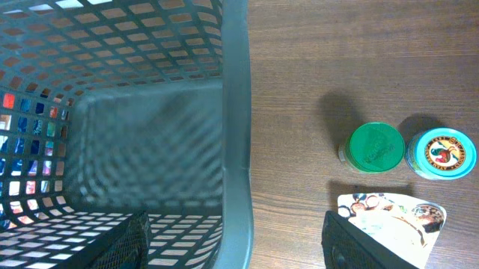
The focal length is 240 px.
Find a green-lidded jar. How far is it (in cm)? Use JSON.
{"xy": [371, 150], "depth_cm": 31.2}
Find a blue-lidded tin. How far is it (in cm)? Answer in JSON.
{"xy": [441, 153], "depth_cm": 33.8}
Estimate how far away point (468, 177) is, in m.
0.35
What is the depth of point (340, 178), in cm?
39.0
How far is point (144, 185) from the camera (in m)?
0.44
